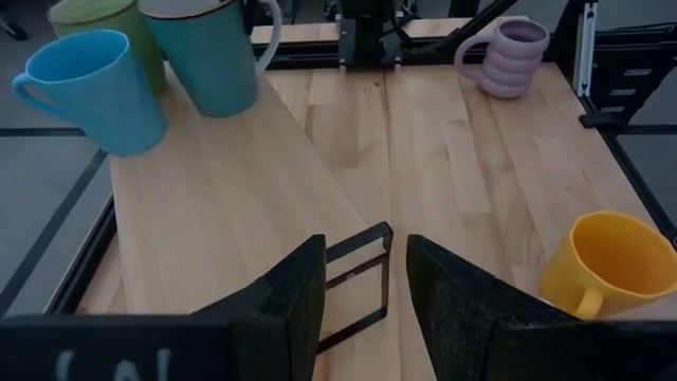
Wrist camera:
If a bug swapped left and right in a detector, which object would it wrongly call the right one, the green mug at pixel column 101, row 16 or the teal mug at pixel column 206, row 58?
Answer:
the green mug
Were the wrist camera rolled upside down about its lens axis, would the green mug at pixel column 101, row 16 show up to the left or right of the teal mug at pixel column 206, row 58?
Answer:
right
